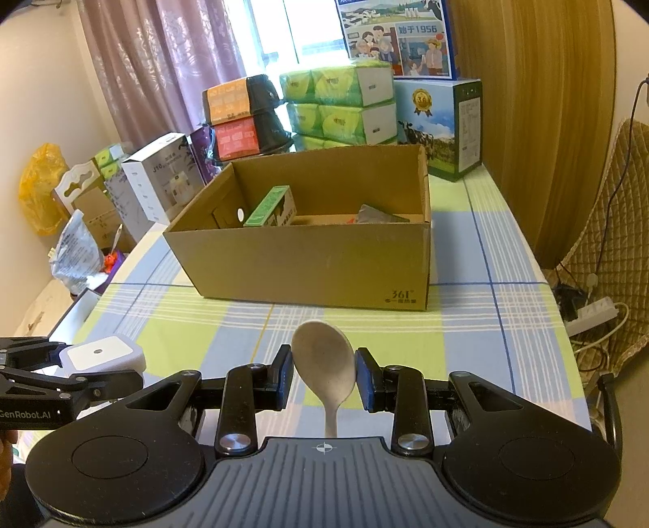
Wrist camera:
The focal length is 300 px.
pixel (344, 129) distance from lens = 0.55 meters
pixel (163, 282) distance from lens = 0.51 meters
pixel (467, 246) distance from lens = 0.42 meters
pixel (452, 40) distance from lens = 0.40 meters
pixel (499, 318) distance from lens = 0.33 meters
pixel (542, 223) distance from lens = 0.76 meters
